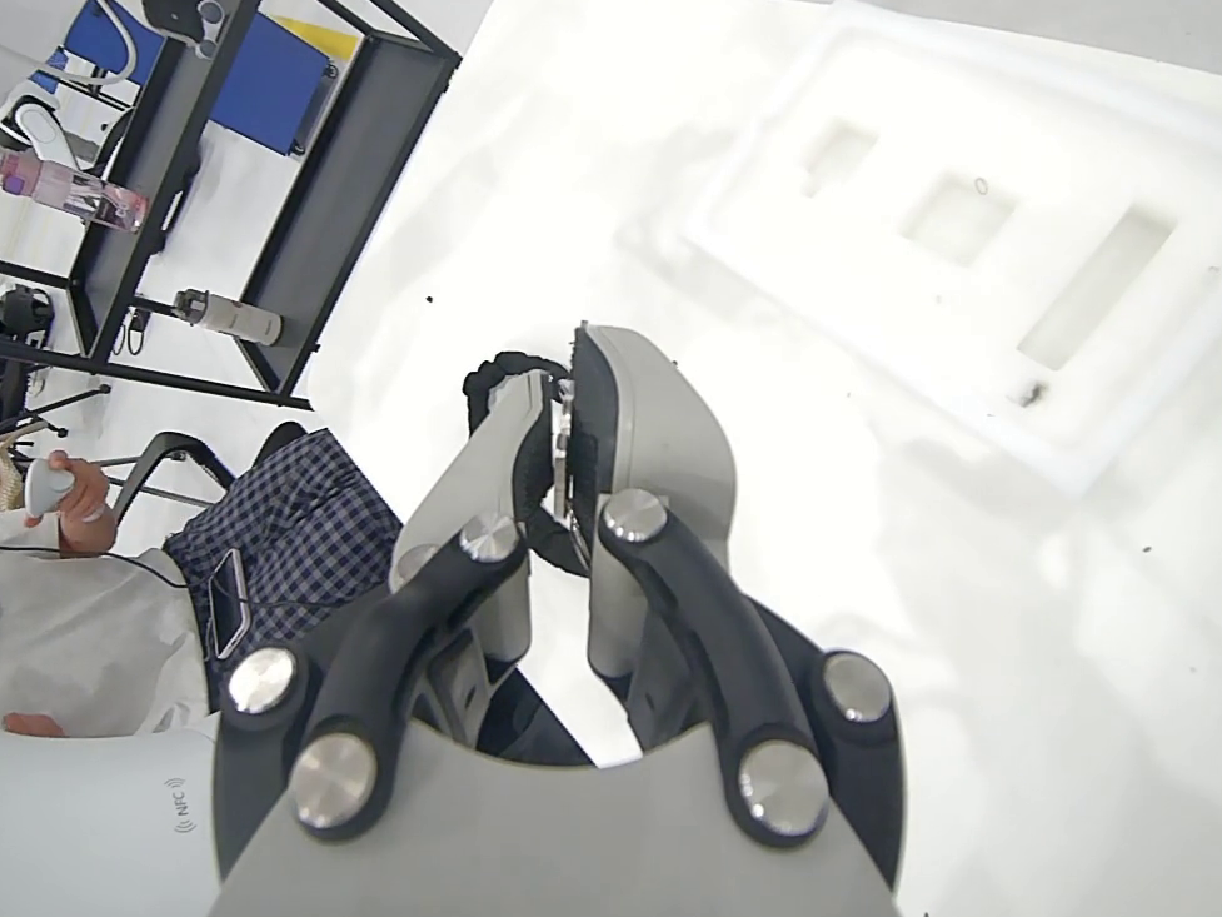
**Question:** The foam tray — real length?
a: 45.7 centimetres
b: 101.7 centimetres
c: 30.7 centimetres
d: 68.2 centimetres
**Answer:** c

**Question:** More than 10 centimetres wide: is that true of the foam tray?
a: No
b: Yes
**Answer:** b

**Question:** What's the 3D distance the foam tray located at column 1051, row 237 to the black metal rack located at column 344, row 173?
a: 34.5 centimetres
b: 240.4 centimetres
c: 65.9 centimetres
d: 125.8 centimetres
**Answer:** d

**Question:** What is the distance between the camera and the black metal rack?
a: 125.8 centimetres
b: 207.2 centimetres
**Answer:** a

